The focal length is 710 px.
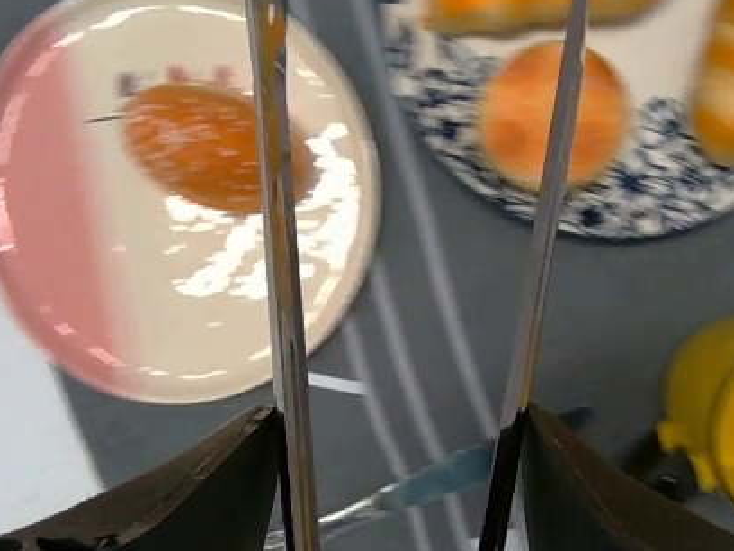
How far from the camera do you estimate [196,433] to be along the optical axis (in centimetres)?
37.8

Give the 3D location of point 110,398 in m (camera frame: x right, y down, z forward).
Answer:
(-0.136, 0.066, 0.384)

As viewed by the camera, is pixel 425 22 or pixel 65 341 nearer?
pixel 425 22

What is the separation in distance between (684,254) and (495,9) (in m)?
0.15

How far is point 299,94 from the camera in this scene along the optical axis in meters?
0.36

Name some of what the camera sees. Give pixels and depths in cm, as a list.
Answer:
- patterned plate [662, 202]: 32.8 cm

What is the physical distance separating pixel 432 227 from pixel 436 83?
0.07m

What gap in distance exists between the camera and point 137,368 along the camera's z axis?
0.38 meters

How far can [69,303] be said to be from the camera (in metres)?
0.38

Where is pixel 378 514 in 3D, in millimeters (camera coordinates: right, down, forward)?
(6, 126, 364)

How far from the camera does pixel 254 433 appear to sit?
129 millimetres

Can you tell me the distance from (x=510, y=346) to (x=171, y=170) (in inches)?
7.09

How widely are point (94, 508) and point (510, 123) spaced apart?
0.840 feet

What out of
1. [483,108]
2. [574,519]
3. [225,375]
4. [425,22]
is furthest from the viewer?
[225,375]

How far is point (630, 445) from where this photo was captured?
0.34 m

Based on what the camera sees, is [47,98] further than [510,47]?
Yes

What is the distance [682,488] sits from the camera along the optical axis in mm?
275

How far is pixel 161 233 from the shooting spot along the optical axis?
374 mm
